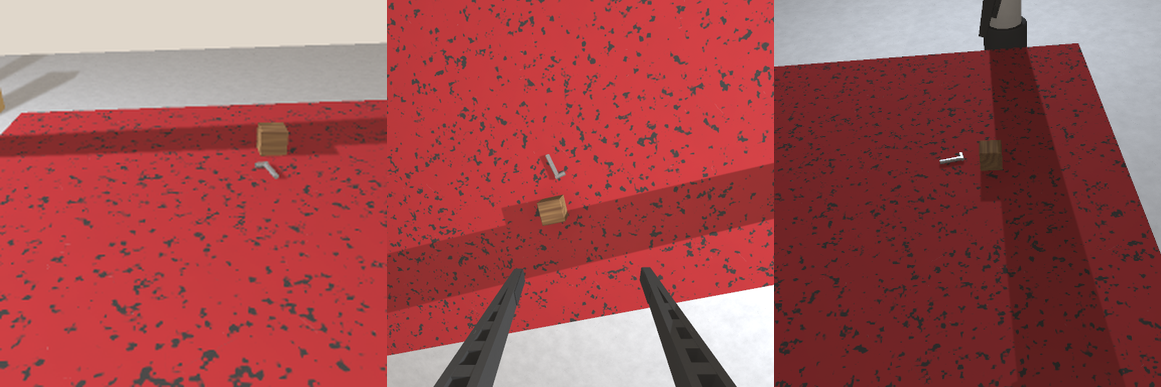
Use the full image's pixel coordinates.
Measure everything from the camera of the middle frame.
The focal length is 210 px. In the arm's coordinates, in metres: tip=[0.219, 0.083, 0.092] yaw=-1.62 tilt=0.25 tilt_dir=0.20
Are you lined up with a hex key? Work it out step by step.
Hex key: pixel (553, 168)
Where the gripper would land: (589, 203)
Error right in the picture ~ -0.049 m
Error up in the picture ~ 0.050 m
Picture right, in the arm's axes = (cos(yaw), sin(yaw)) = (cos(-1.62), sin(-1.62)) = (-0.049, -0.999)
Picture up, in the arm's axes = (-sin(yaw), cos(yaw)) = (0.999, -0.049)
Move = error right * picture right + error up * picture up = -0.049 * (-0.049, -0.999) + 0.050 * (0.999, -0.049) = (0.052, 0.047) m
Goal = tip + move = (0.219, 0.083) + (0.052, 0.047) = (0.271, 0.130) m
Distance to move = sqrt(0.052**2 + 0.047**2) = 0.070 m
Lined up (within 0.02 m)? 0.070 >= 0.02, so no
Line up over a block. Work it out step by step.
Block: pixel (552, 210)
Where the gripper would land: (589, 203)
Error right in the picture ~ -0.047 m
Error up in the picture ~ -0.003 m
Picture right, in the arm's axes = (cos(yaw), sin(yaw)) = (cos(-1.62), sin(-1.62)) = (-0.049, -0.999)
Picture up, in the arm's axes = (-sin(yaw), cos(yaw)) = (0.999, -0.049)
Move = error right * picture right + error up * picture up = -0.047 * (-0.049, -0.999) + (-0.003) * (0.999, -0.049) = (-0.001, 0.047) m
Goal = tip + move = (0.219, 0.083) + (-0.001, 0.047) = (0.218, 0.130) m
Distance to move = sqrt((-0.001)**2 + 0.047**2) = 0.047 m
Lined up already (within 0.02 m)? 0.047 >= 0.02, so no
